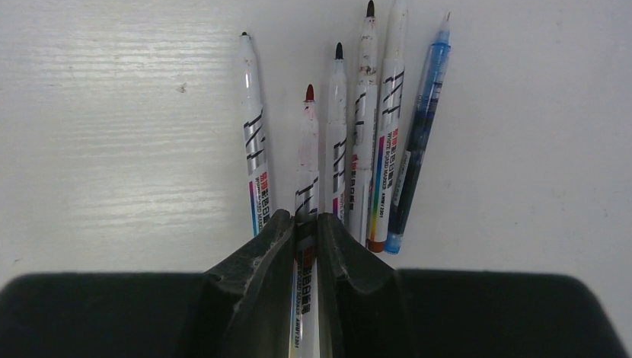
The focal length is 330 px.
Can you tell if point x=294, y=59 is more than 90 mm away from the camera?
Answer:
yes
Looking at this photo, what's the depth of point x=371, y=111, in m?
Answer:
0.158
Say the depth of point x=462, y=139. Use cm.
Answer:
17.8
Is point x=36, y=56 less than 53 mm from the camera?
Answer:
no
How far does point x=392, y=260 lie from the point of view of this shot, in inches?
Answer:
7.6
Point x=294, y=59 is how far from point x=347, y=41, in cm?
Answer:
2.6
